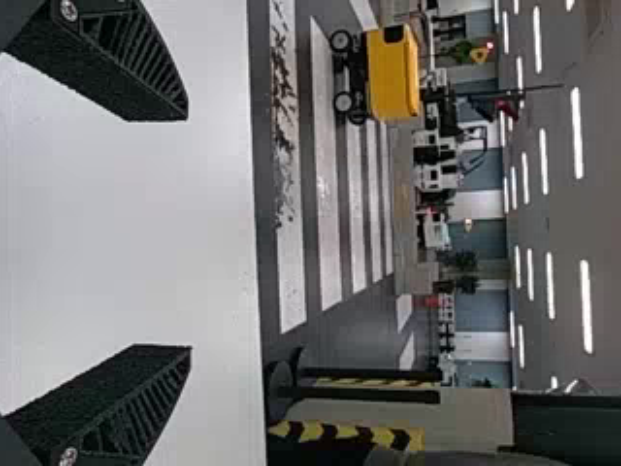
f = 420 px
Operator: Which is the closer of the two, point (579, 33) or point (24, 342)?
Robot: point (24, 342)
Operator: Which is the closer of the two, point (321, 266) or point (218, 336)?
Robot: point (218, 336)
Operator: Which is the closer of the two, point (458, 313) or point (278, 133)?
Robot: point (278, 133)
Operator: Estimate the camera's range to point (455, 301). In feet, please.
Robot: 42.5 feet
Operator: How far off is point (321, 266) from point (278, 133)? In feet, please.
Robot: 3.6 feet
